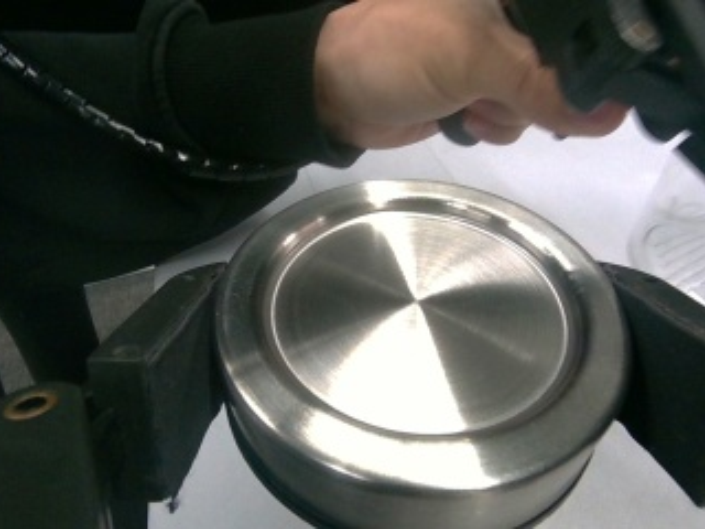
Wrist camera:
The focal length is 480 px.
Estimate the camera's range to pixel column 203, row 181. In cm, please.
23.2 cm.
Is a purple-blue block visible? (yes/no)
No.
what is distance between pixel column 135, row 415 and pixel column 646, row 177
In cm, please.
34.1 cm.
